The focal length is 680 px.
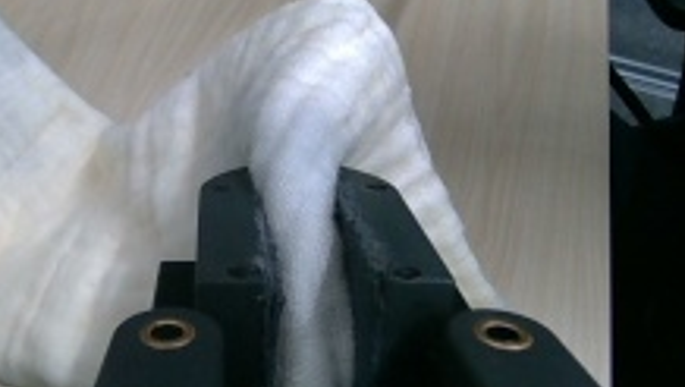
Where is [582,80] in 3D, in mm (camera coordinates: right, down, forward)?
(158, -76, 486)

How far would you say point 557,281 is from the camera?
0.384m

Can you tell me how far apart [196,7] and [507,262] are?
27.2 cm

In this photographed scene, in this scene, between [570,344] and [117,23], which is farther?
[117,23]

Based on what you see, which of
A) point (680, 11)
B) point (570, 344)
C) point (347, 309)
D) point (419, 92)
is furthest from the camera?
point (680, 11)

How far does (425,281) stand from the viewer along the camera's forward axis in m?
0.079

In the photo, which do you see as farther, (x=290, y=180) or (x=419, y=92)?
(x=419, y=92)

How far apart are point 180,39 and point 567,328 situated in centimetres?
29.5

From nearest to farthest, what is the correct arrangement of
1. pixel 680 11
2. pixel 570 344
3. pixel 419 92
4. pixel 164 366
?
1. pixel 164 366
2. pixel 570 344
3. pixel 419 92
4. pixel 680 11

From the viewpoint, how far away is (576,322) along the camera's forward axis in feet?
1.215

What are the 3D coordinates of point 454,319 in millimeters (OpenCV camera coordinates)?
(12, 14, 76)

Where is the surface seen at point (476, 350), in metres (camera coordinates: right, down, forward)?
(0.013, 0.016, 0.071)

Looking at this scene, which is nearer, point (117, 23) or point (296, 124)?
point (296, 124)

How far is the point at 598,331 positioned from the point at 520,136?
0.131 metres

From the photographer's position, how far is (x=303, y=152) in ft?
0.350

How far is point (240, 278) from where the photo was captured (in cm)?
7.8

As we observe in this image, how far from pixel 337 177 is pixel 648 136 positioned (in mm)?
515

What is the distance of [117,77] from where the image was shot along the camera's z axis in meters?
0.425

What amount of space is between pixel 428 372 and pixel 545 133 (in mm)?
392

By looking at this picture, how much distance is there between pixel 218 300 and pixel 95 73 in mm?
387

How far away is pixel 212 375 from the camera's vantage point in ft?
0.208

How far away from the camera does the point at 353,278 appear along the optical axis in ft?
0.299

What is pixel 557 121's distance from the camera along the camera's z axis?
0.458m
